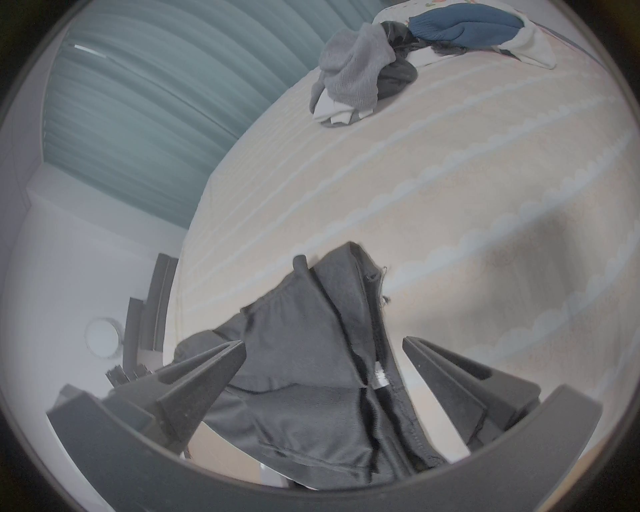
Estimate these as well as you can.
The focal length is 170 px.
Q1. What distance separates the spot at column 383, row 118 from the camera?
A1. 20.0 cm

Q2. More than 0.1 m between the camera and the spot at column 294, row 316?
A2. yes

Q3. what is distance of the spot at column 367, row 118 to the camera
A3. 22.0 cm

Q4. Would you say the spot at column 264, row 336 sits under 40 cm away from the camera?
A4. yes

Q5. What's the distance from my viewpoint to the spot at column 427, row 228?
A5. 13.0 cm

